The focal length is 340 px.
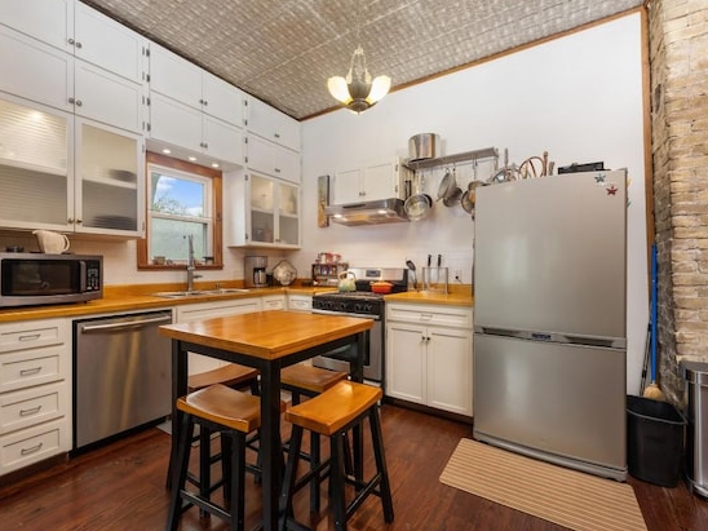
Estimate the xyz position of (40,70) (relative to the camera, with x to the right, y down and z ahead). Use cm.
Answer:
(-196, -122, 204)

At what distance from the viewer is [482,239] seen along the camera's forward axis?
238 centimetres

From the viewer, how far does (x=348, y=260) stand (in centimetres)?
391

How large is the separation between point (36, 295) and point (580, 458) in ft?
10.8

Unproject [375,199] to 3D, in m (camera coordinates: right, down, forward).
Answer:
(0.20, -0.65, 3.40)

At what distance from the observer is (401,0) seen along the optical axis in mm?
2457

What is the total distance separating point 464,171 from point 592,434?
2273 millimetres

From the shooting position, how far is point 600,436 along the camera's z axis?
6.70 feet

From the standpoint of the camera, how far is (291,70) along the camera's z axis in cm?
325

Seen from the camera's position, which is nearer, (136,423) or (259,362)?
(259,362)

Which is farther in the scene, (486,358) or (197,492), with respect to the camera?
(486,358)

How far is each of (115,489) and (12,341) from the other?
37.4 inches

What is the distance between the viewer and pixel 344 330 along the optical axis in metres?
1.58

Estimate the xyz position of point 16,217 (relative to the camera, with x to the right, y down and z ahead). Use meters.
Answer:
(-2.04, -0.29, 1.95)

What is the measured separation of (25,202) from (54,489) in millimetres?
1647

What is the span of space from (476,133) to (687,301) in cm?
200

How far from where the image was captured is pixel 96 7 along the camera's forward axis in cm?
238

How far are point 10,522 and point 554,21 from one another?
4553 mm

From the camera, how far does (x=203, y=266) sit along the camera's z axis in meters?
3.44

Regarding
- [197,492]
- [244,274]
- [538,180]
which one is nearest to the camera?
[197,492]

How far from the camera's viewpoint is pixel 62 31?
213 centimetres

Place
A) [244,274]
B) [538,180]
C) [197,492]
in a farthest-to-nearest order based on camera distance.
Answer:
[244,274] → [538,180] → [197,492]
